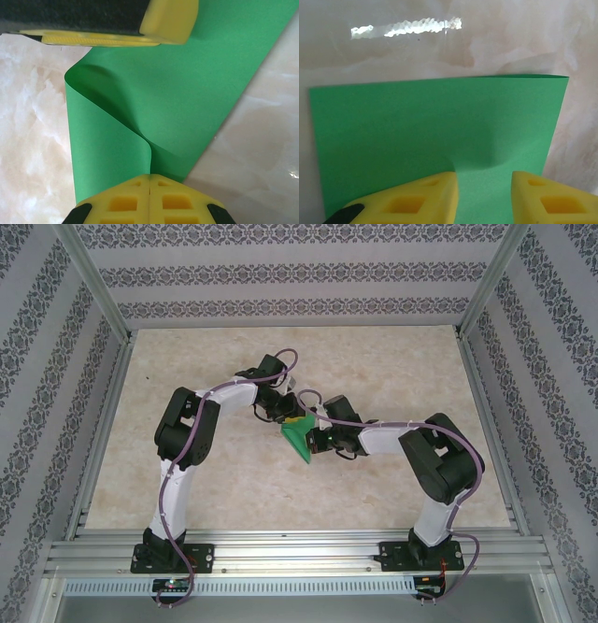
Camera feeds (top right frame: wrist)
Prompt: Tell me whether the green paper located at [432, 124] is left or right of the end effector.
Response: left

